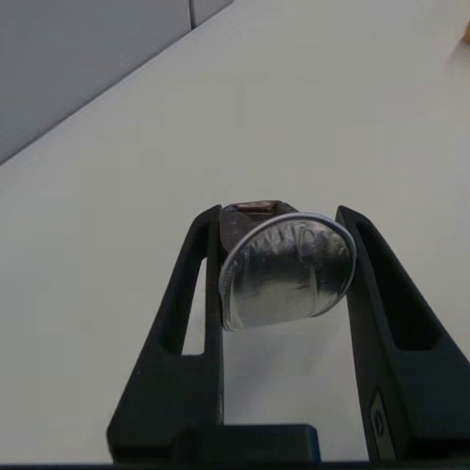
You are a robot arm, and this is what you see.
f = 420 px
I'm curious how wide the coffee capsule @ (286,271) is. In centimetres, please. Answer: 3.2
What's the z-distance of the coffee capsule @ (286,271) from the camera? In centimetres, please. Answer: 9.8
